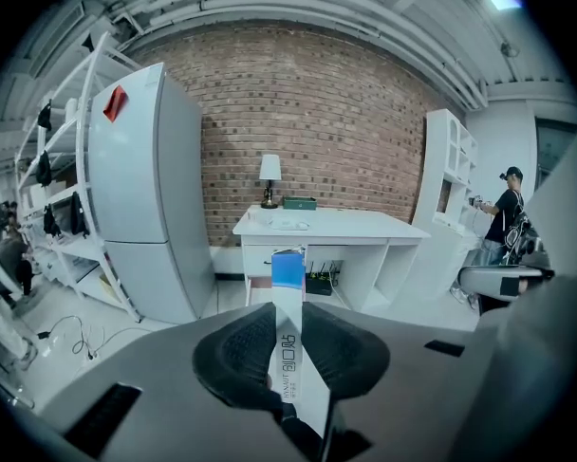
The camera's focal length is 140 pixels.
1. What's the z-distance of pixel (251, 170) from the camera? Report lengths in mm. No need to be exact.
1106mm.
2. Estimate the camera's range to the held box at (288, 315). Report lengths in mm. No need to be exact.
104mm.
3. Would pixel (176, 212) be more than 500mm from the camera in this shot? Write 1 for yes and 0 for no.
1
